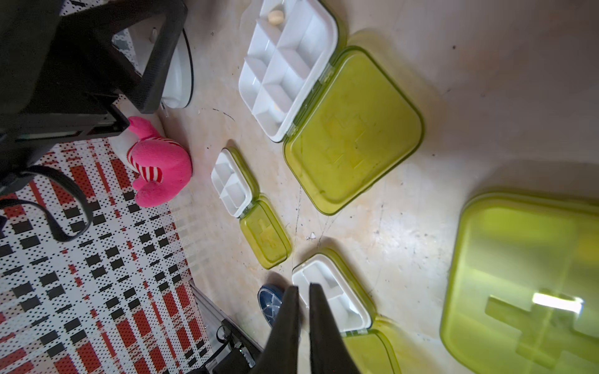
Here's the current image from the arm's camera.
Operator: the green lid at (x=358, y=131), width
(in cm) Tell me briefly.
Robot: 9.8 cm
Operator: How long is it, the pink plush? (in cm) Answer in a sentence.
Robot: My estimate is 11.7 cm.
Operator: Compare the green lid at (x=358, y=131) with the pink plush: which one is closer to the camera? Answer in a sentence.
Robot: The green lid is closer to the camera.
Operator: Estimate the distance from the camera to the white tray at (x=292, y=48). (in cm) Answer in a sentence.
Robot: It's about 13.9 cm away.
Operator: distance the green lid at (x=358, y=131) and the pink plush at (x=161, y=161)
(in cm) Answer in a sentence.
Robot: It comes to 29.7 cm.
